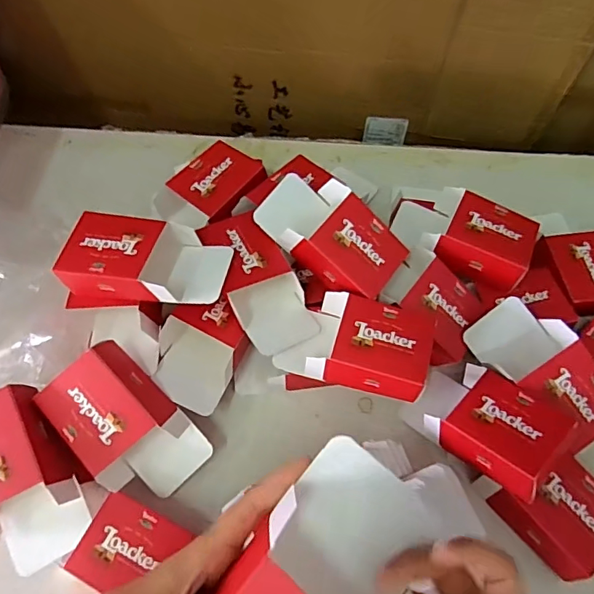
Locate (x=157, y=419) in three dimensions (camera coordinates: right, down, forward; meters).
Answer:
(-0.139, 0.122, 0.487)

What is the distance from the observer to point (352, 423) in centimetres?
57.5

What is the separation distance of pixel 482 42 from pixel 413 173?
20.4cm

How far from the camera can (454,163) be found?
0.76 metres

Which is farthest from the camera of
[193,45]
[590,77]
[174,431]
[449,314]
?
[193,45]

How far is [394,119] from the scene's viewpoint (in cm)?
86.9

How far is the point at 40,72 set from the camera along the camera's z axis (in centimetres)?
80.3

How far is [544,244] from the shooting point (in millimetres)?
635

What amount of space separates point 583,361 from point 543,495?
14.5cm

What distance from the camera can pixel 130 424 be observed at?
1.567 ft

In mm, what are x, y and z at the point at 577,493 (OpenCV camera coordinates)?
(283, 198, 492)

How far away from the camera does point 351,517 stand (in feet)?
0.91

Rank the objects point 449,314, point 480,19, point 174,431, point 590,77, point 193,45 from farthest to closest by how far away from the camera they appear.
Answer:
point 193,45, point 590,77, point 480,19, point 449,314, point 174,431

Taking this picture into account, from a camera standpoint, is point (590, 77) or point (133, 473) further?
point (590, 77)

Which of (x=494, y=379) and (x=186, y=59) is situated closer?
(x=494, y=379)

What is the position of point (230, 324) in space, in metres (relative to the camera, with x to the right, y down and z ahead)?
(-0.075, 0.031, 0.551)

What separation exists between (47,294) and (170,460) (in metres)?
0.25

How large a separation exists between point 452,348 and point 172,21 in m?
0.70

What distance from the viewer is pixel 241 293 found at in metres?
0.56

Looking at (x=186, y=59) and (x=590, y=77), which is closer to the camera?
(x=590, y=77)

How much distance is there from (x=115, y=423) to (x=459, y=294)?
0.41 metres

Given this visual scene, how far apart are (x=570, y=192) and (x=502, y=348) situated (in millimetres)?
333

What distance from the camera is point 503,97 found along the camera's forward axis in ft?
2.56
